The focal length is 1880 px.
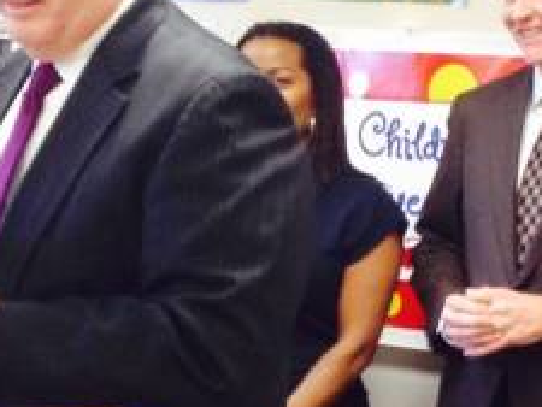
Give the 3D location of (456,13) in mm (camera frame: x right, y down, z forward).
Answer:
(401, -412, 4086)

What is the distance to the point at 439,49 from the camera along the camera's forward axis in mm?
4078

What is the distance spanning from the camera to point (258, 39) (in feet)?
12.9

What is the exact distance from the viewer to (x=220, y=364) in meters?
1.99

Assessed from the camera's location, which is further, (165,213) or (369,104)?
(369,104)

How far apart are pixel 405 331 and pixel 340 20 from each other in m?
0.71

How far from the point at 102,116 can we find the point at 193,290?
0.23 metres

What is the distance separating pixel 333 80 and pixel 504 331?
0.75 m

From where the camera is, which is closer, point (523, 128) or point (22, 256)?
point (22, 256)

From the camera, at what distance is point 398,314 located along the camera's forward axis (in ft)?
13.5

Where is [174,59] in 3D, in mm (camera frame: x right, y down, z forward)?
(-106, -159, 2069)

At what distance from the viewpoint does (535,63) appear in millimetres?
3671

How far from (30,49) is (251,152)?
1.06 feet

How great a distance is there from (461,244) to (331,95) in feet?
1.39

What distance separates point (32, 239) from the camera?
2047mm

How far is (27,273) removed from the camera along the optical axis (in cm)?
205

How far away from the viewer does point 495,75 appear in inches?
157

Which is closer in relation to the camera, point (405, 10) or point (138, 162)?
point (138, 162)

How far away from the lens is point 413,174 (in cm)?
414

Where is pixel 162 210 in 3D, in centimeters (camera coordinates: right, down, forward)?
(-12, 1, 200)

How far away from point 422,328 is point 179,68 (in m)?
2.13
